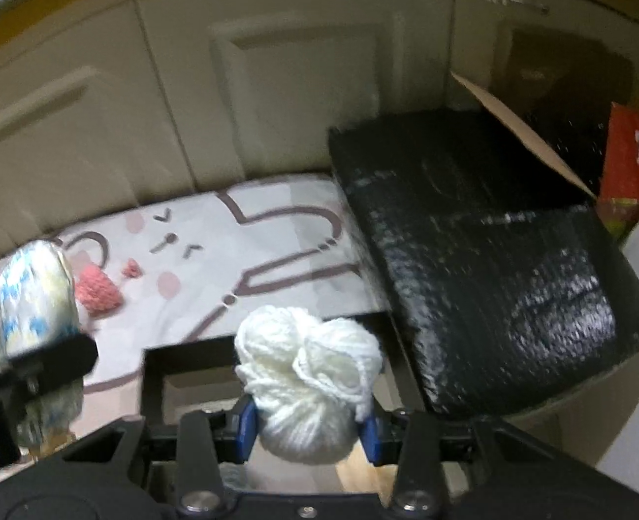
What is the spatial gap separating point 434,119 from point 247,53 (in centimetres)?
23.6

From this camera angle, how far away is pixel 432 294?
271 mm

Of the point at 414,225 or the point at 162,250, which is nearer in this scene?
the point at 414,225

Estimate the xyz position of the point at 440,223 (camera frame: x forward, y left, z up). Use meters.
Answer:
(0.310, -0.106, 0.034)

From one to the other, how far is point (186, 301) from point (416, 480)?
14.00 inches

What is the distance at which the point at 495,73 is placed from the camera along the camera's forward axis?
1.359ft

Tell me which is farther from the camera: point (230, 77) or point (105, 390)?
point (230, 77)

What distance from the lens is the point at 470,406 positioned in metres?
0.22

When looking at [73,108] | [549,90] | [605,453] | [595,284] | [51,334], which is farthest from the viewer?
[549,90]

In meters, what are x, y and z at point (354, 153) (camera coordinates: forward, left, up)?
(0.396, -0.039, 0.119)

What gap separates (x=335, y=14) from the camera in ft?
1.12

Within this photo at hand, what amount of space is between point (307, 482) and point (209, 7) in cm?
45.9

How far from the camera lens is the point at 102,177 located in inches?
17.39

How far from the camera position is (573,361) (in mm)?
221

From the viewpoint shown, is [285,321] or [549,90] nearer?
[285,321]

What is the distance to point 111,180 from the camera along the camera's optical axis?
1.473ft

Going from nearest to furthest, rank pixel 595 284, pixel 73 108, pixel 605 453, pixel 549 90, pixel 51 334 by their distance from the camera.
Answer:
1. pixel 51 334
2. pixel 595 284
3. pixel 605 453
4. pixel 73 108
5. pixel 549 90

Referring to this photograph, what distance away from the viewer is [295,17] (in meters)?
0.34

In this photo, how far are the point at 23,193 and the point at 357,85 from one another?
19.59 inches

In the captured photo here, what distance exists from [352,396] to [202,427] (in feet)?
0.15

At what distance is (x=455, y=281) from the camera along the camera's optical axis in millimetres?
273

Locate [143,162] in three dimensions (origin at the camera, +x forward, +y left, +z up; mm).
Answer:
(443, 234, 136)

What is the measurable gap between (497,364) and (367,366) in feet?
0.56
